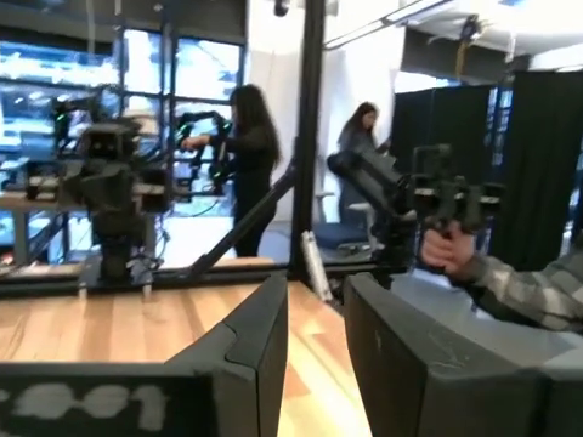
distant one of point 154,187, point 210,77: point 210,77
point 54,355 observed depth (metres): 0.5
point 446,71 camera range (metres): 4.9
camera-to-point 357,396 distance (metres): 0.5
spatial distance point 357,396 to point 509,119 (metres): 3.1
